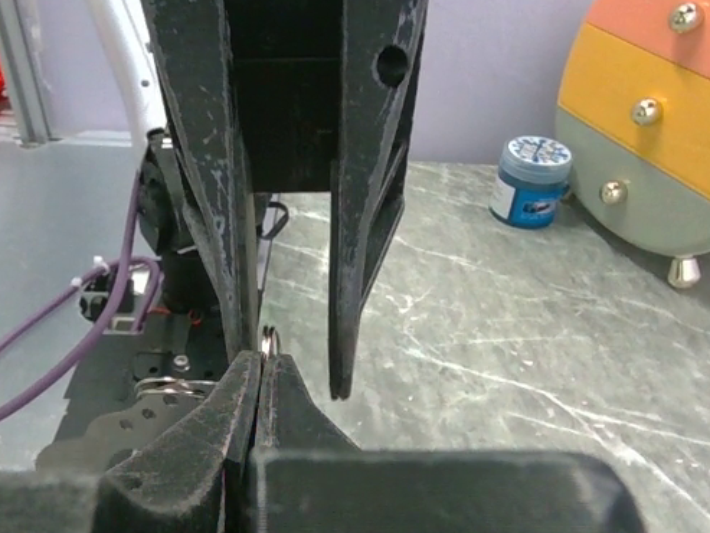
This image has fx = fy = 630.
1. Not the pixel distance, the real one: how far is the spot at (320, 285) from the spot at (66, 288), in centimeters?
21.5
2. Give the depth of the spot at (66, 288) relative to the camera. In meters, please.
0.503
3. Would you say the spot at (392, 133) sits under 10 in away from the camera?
Yes.
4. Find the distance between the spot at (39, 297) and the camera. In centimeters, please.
49.4
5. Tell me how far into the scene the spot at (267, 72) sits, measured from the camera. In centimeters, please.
17.0
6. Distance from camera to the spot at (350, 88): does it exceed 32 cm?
No.
